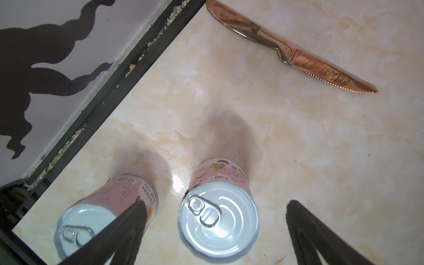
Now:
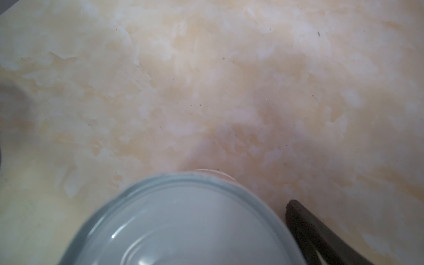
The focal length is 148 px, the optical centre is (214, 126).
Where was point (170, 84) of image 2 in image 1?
[256, 172]
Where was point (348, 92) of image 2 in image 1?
[368, 200]
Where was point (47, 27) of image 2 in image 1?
[171, 108]
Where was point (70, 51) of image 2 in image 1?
[190, 133]
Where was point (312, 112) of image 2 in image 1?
[339, 208]
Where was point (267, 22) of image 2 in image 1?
[334, 137]
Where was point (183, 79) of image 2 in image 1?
[265, 170]
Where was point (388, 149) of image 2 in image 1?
[373, 236]
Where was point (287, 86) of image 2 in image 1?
[330, 188]
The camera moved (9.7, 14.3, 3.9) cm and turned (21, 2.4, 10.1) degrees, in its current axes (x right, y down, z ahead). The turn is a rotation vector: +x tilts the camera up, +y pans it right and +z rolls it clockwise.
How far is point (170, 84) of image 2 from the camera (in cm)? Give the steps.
Match in image 1: (256, 172)
Lens distortion: small
Corrected for the turn = (256, 172) rotated by (-21, -2.4, -10.1) degrees = (271, 231)
Parallax in y = 231 − 84 = 147 px
Pixels from centre = 231 − 126 = 105 px
Depth = (focal length × move down − pixels from centre × move ahead) / parallax = (148 × 14.3 − 105 × 3.9) / 147 = (2116.4 − 409.5) / 147 = 1706.9 / 147 = 11.6 cm
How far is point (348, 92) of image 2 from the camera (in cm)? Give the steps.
Match in image 1: (368, 200)
Lens distortion: small
Corrected for the turn = (368, 200) rotated by (-21, -2.4, -10.1) degrees = (410, 241)
Parallax in y = 241 − 92 = 149 px
Pixels from centre = 241 − 126 = 115 px
Depth = (focal length × move down − pixels from centre × move ahead) / parallax = (148 × 14.3 − 115 × 3.9) / 149 = (2116.4 − 448.5) / 149 = 1667.9 / 149 = 11.2 cm
